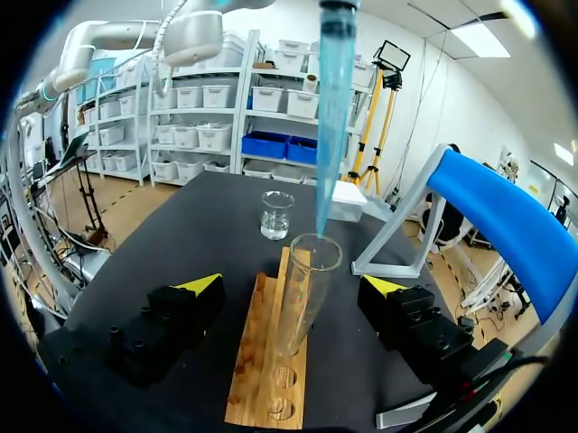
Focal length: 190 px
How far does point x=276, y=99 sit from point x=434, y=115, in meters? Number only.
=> 2.12
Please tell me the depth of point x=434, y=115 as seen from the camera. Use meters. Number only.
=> 1.81
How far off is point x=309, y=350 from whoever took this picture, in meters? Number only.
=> 0.20
